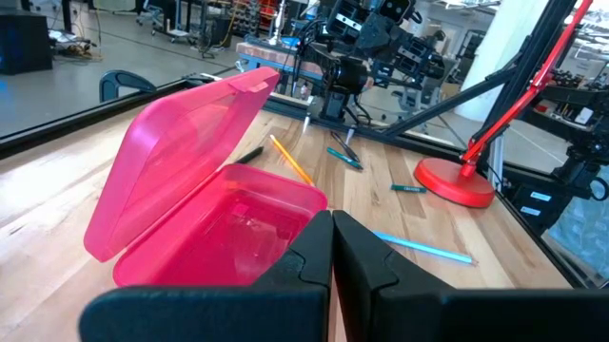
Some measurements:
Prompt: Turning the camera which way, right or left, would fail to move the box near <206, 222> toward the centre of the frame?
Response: Right.

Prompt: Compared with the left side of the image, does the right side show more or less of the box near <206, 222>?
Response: Less.

